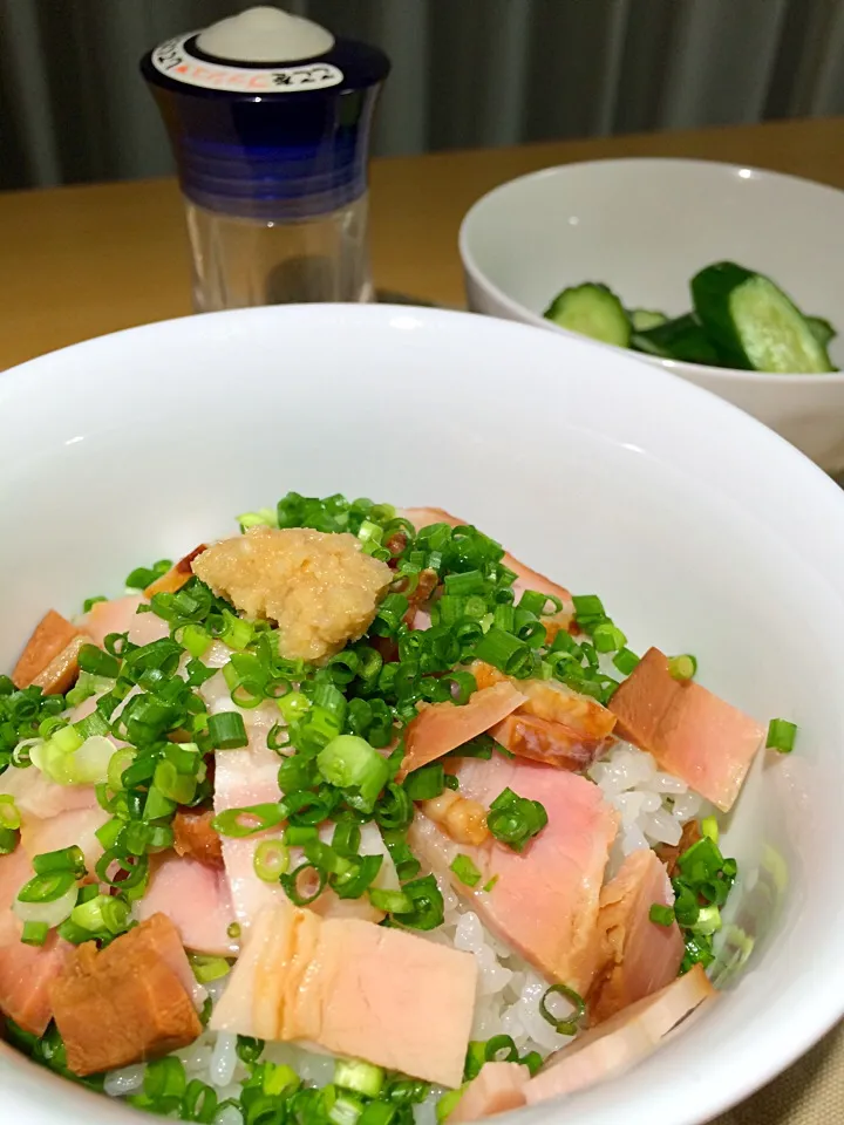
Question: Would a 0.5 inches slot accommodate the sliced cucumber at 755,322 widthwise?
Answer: No

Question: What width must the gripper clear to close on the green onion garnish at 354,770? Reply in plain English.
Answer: To fit around the green onion garnish at 354,770, the fingers should spread 0.4 inches.

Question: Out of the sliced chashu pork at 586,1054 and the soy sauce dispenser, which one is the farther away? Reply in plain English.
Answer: Between the sliced chashu pork at 586,1054 and the soy sauce dispenser, the object deeper in the scene is the soy sauce dispenser.

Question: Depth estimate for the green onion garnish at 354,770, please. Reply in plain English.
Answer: The green onion garnish at 354,770 is at a depth of 11.3 inches.

